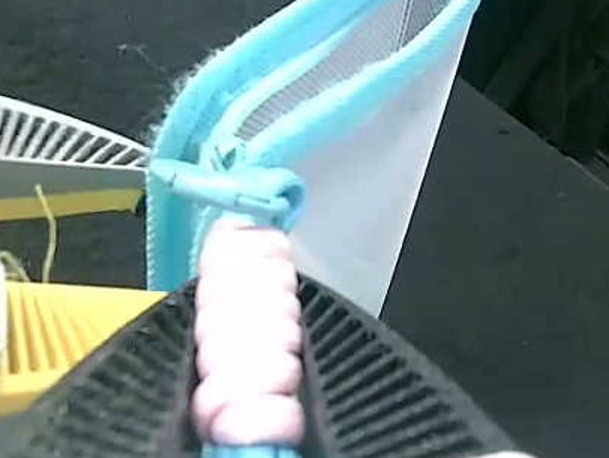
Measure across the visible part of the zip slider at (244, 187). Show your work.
True span ≈ 3.2 cm
Edges: (151, 160), (300, 204)
Span in pixels = √((300 - 151)² + (204 - 160)²) = 155 px
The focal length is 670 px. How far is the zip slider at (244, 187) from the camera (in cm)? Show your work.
Distance from the camera = focal length × true span / span in pixels = 670 × 3.2 / 155 = 13.8 cm
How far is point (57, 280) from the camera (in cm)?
31.3
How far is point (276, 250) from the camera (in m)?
0.13
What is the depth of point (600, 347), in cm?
36.9
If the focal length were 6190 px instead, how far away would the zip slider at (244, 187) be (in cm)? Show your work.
Distance from the camera = focal length × true span / span in pixels = 6190 × 3.2 / 155 = 127.8 cm
